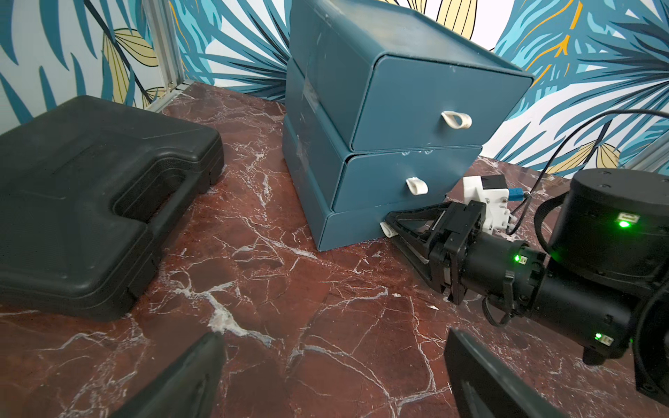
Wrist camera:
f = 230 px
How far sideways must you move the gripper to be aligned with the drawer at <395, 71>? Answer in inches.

1.7in to the right

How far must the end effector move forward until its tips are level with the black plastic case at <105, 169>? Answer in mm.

roughly 169mm

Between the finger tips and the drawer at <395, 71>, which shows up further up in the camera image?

the drawer at <395, 71>

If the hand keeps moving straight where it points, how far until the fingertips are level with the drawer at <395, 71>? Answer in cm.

roughly 12.4cm

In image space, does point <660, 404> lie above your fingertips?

no

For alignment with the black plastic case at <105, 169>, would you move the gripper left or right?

left

